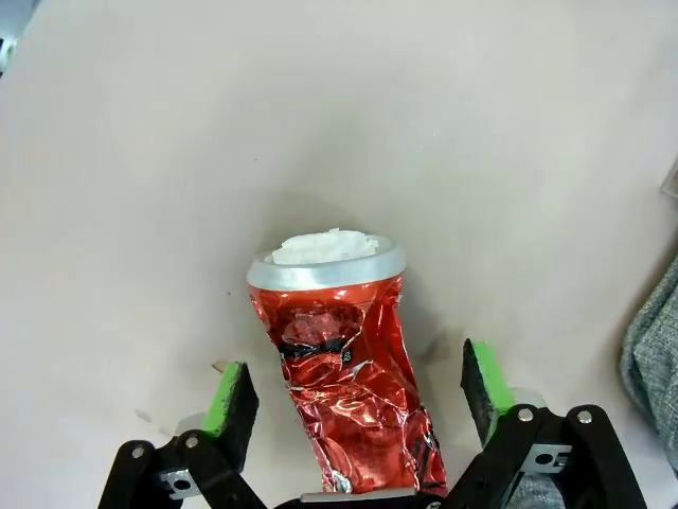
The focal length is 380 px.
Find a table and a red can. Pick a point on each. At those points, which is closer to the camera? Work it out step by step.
Table: pixel (159, 159), depth ≈ 13.5 cm
Red can: pixel (334, 360), depth ≈ 11.5 cm
Depths: 11.5 < 13.5
Answer: red can
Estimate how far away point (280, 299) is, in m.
0.111
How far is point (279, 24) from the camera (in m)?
0.123
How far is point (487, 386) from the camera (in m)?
0.116
